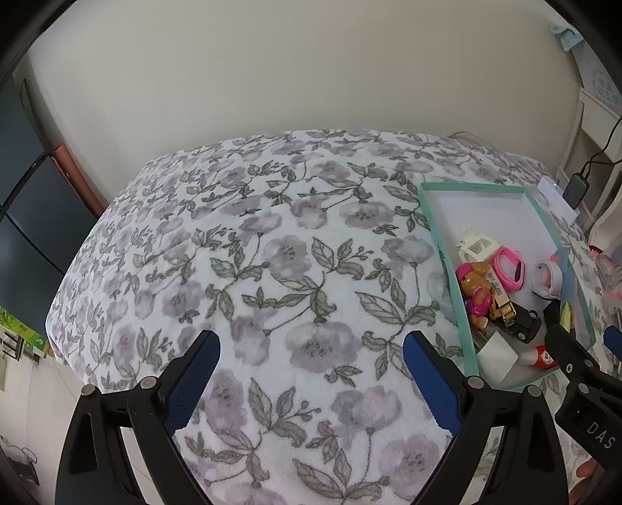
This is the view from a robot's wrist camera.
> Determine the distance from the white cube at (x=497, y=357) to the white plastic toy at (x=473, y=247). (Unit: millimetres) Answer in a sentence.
It comes to 137 millimeters.
